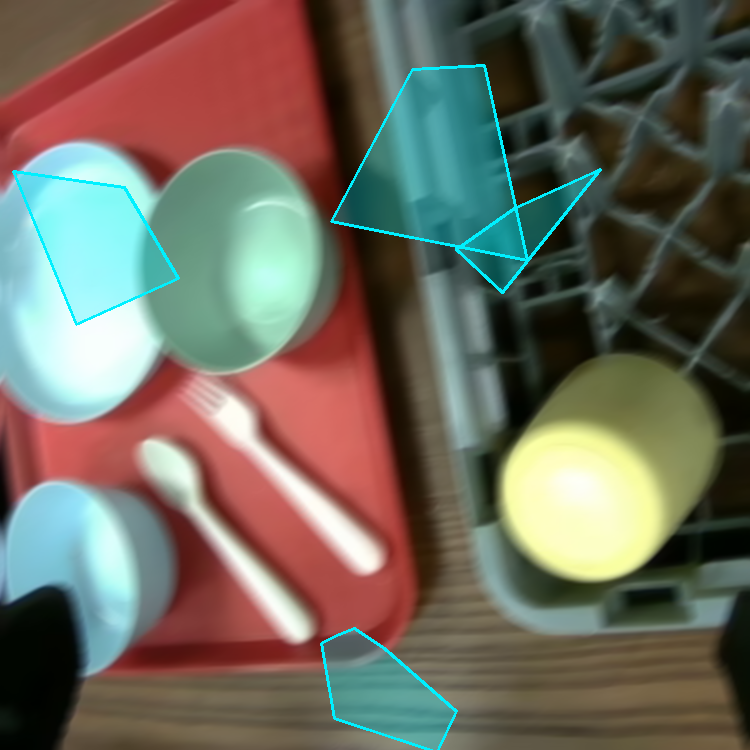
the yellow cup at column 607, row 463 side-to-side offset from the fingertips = Right: 2.6 inches
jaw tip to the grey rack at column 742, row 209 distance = 10.7 inches
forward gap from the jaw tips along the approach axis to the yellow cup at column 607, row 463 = 4.5 inches
